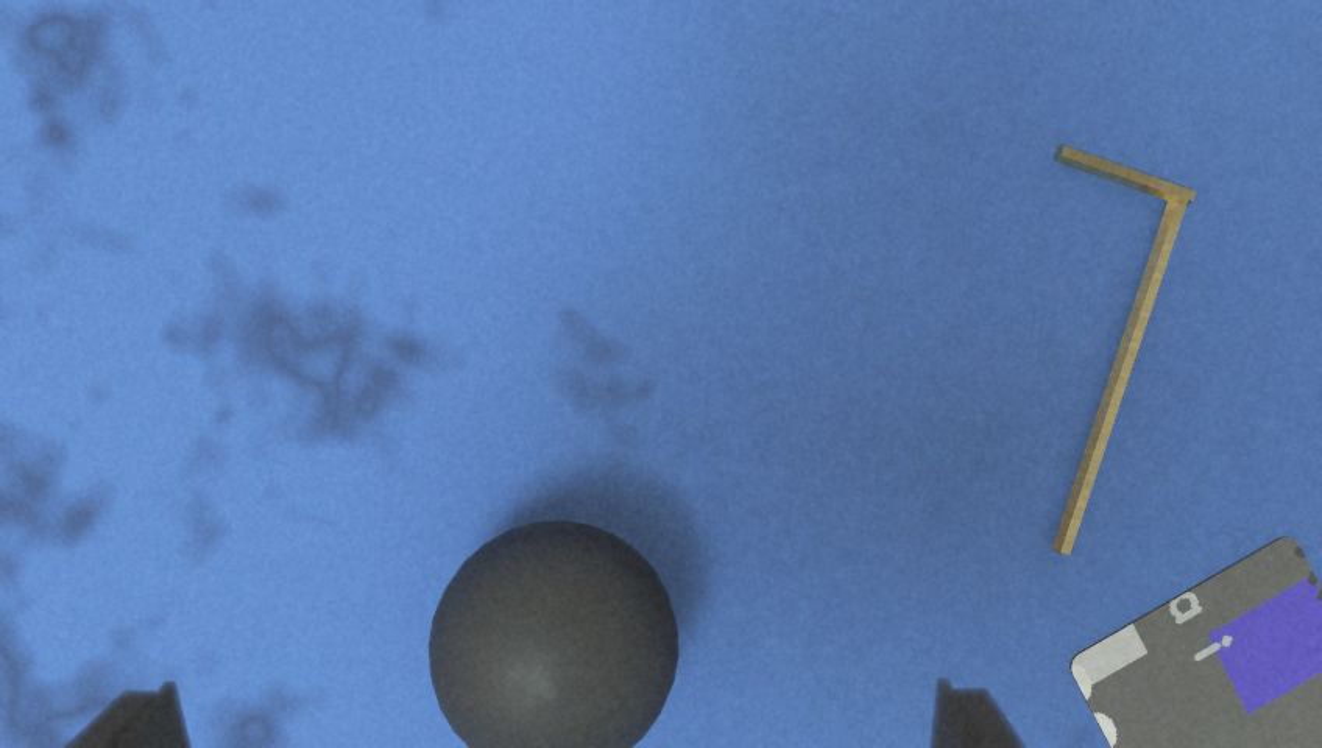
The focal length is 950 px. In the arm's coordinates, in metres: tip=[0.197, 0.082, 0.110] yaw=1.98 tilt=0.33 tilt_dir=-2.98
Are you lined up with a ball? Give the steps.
Ball: at (554, 641)
Where the gripper would land: (581, 499)
Offset right in the picture: about -0.004 m
Offset up in the picture: about -0.014 m
Picture right, in the arm's axes = (cos(yaw), sin(yaw)) = (cos(1.98), sin(1.98)) = (-0.398, 0.917)
Picture up, in the arm's axes = (-sin(yaw), cos(yaw)) = (-0.917, -0.398)
Move = offset right * picture right + offset up * picture up = -0.004 * (-0.398, 0.917) + (-0.014) * (-0.917, -0.398) = (0.014, 0.002) m
Goal = tip + move = (0.197, 0.082) + (0.014, 0.002) = (0.211, 0.084) m
Length of the move = sqrt(0.014^2 + 0.002^2) = 0.014 m
Lined up (within 0.02 m)? 0.014 < 0.02, so yes
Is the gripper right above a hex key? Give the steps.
Hex key: at (1134, 324)
Where the gripper would land: (581, 499)
Offset right in the picture: about 0.109 m
Offset up in the picture: about 0.033 m
Picture right, in the arm's axes = (cos(yaw), sin(yaw)) = (cos(1.98), sin(1.98)) = (-0.398, 0.917)
Picture up, in the arm's axes = (-sin(yaw), cos(yaw)) = (-0.917, -0.398)
Move = offset right * picture right + offset up * picture up = 0.109 * (-0.398, 0.917) + 0.033 * (-0.917, -0.398) = (-0.074, 0.087) m
Goal = tip + move = (0.197, 0.082) + (-0.074, 0.087) = (0.123, 0.169) m
Length of the move = sqrt((-0.074)^2 + 0.087^2) = 0.114 m
Lined up (within 0.02 m)? 0.114 >= 0.02, so no
